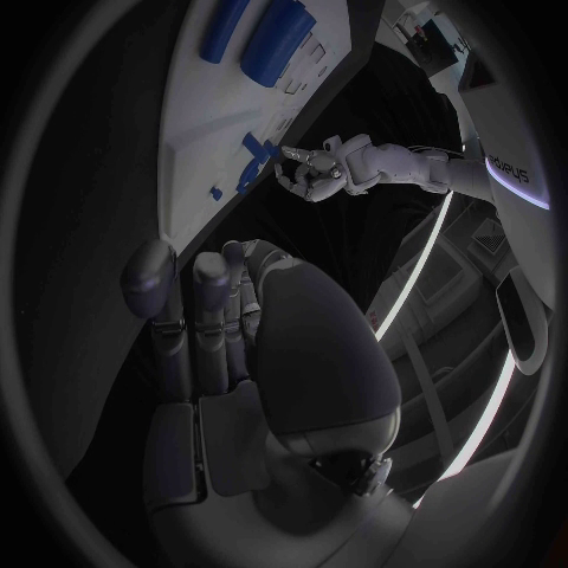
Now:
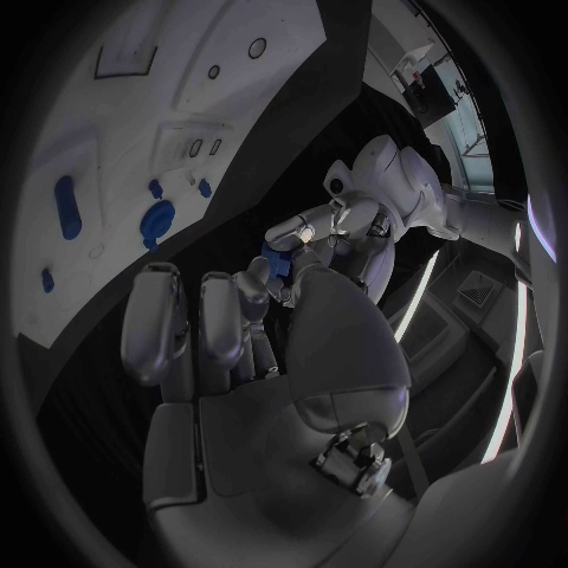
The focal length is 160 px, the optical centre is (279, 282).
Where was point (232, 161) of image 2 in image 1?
[289, 129]
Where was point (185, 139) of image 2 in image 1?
[280, 120]
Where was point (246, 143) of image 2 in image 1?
[299, 116]
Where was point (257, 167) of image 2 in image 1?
[297, 129]
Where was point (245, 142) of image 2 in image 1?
[299, 116]
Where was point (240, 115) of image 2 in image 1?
[304, 102]
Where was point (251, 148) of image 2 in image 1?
[299, 118]
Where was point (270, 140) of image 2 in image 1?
[310, 110]
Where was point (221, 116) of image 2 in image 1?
[297, 106]
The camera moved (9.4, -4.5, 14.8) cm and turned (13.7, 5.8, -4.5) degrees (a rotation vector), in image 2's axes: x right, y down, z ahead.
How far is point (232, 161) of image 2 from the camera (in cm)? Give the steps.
Match in image 1: (289, 129)
Lens distortion: too large to triangulate
Depth by eye ~ 25.4 cm
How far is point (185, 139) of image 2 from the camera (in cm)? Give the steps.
Match in image 1: (280, 120)
Lens distortion: too large to triangulate
Depth by eye ~ 12.9 cm
